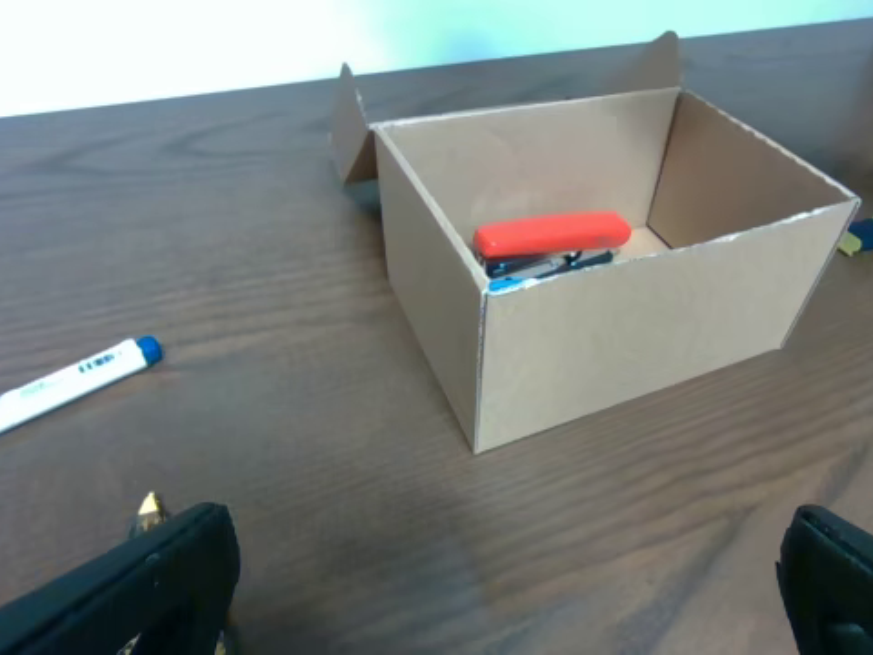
| the marker near (30, 401) distance (gripper tips) | 27 centimetres |
| the cardboard box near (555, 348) lateral displacement relative to the gripper | 2 centimetres right |
| the cardboard box ahead of fingertips along the approach axis | 14 centimetres |
